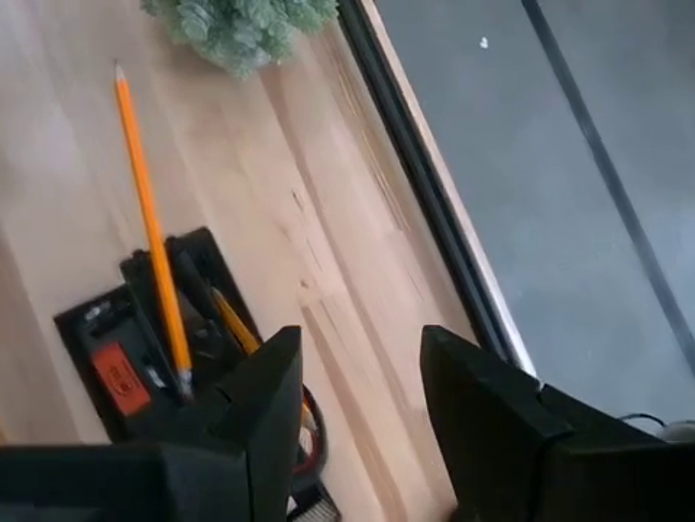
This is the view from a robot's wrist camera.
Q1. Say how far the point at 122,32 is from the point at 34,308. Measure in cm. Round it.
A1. 23cm

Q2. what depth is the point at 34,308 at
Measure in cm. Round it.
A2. 31cm

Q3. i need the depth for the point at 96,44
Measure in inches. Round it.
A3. 14in

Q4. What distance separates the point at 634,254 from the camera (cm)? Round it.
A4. 160cm

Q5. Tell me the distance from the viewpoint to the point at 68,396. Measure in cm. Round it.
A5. 31cm

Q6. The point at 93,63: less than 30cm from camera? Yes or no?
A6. no

